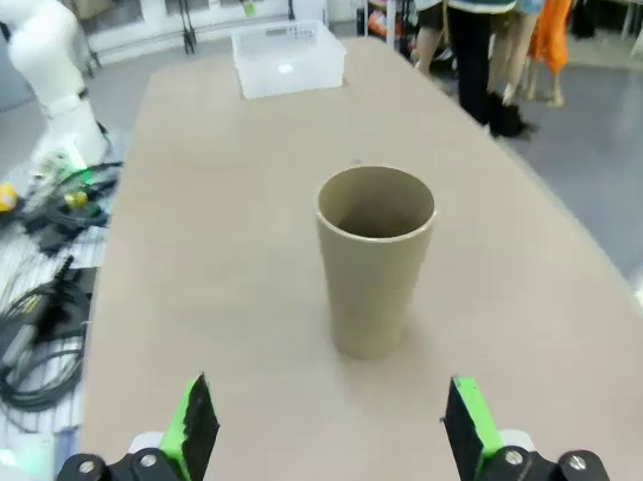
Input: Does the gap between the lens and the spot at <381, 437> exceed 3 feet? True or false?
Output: False
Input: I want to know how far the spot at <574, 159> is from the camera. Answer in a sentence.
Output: The camera is 7.0 feet from the spot at <574, 159>.
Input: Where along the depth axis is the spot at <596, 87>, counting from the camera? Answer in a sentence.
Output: It's 9.6 feet away.
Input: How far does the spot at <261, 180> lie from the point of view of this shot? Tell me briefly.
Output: About 1.9 feet.
